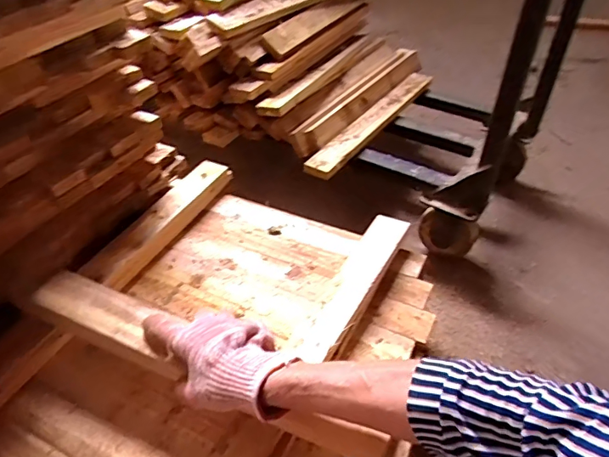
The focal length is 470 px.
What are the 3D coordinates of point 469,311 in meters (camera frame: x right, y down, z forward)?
(0.310, 0.156, 0.888)

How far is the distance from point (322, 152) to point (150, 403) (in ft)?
1.878

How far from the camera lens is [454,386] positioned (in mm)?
329

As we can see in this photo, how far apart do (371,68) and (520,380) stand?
1030 millimetres

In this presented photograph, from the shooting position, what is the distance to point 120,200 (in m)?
0.750

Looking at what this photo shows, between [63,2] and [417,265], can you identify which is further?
[417,265]

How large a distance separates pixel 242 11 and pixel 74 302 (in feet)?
2.312

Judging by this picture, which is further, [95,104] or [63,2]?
[95,104]

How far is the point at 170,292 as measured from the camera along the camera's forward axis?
27.06 inches

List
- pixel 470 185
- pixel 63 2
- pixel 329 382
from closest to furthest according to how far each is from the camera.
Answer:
1. pixel 329 382
2. pixel 63 2
3. pixel 470 185

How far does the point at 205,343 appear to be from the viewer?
440 millimetres

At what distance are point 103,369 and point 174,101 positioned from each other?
2.155 feet

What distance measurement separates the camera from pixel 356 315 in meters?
0.610

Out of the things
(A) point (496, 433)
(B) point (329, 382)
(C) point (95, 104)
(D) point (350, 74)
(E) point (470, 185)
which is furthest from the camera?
(D) point (350, 74)

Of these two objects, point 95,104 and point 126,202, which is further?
point 126,202

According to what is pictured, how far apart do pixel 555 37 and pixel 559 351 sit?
24.29 inches

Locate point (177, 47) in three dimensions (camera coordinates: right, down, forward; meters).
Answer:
(-0.249, -0.352, 0.932)

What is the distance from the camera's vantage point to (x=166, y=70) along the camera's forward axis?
1059mm

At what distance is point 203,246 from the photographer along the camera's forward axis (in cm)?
75.8

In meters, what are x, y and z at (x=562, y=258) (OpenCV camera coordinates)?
(0.527, 0.062, 0.964)

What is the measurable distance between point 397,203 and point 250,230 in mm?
374

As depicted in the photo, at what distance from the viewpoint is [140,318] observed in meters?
0.525

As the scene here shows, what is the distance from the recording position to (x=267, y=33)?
0.976 m
